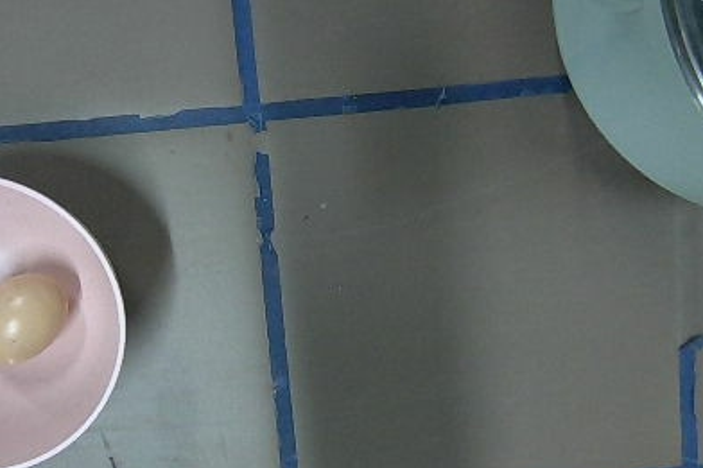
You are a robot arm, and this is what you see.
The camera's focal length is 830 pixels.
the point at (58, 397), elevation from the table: 2.3 centimetres
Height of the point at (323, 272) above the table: 0.0 centimetres
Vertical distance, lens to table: 46.5 centimetres
